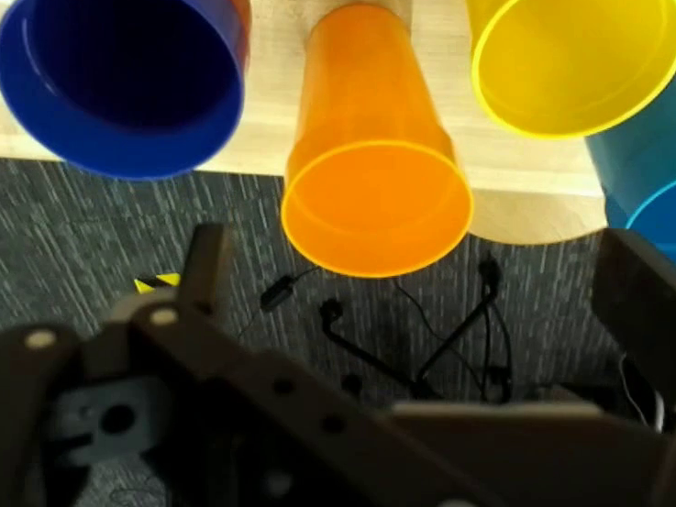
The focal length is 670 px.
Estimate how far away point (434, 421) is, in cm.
9.3
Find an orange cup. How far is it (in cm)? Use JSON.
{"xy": [376, 200], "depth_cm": 36.4}
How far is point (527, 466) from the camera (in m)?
0.085
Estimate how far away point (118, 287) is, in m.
2.134
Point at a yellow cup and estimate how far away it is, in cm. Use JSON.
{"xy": [579, 48], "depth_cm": 33.2}
